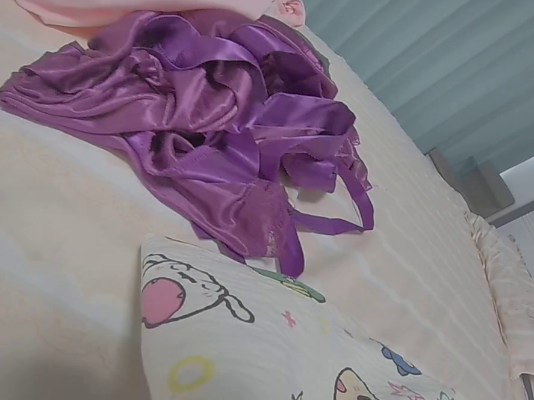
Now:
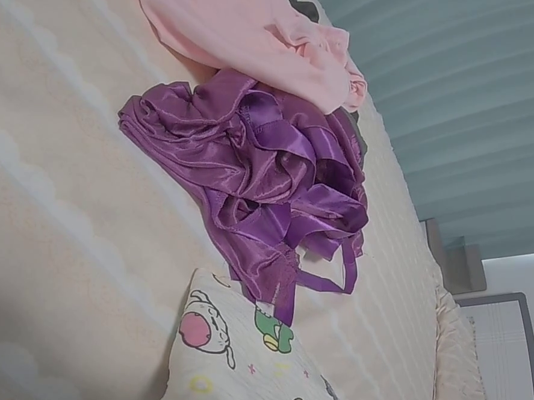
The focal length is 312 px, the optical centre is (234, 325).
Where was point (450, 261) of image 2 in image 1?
[468, 186]
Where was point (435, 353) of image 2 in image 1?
[486, 283]
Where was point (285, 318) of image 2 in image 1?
[293, 270]
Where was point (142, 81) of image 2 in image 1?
[24, 59]
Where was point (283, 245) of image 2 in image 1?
[258, 180]
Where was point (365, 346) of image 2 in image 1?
[412, 289]
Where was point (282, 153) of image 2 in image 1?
[211, 67]
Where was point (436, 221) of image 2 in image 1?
[439, 150]
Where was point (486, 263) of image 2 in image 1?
[505, 176]
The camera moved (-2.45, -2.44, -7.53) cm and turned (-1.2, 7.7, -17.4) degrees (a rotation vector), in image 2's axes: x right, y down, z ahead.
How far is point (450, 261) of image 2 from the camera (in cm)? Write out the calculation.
In image 1: (468, 186)
Lens distortion: too large to triangulate
Estimated depth: about 161.1 cm
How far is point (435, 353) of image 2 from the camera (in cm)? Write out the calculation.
In image 1: (486, 283)
Lens distortion: too large to triangulate
Estimated depth: about 104.4 cm
